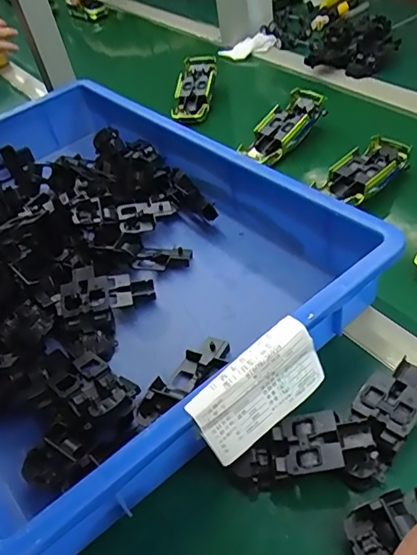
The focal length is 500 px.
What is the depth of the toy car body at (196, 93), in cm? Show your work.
Edge pixels: (200, 56), (187, 124)
Real size ≈ 10.9 cm
Size in the image = √((200 - 187)² + (124 - 56)²) = 69 px
Depth = focal length · real size / size in the image = 500 · 10.9 / 69 = 79.0 cm
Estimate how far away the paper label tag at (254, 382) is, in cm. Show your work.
Edge pixels: (201, 435), (312, 339)
Real size ≈ 10.3 cm
Size in the image = √((312 - 201)² + (435 - 339)²) = 147 px
Depth = focal length · real size / size in the image = 500 · 10.3 / 147 = 35.0 cm
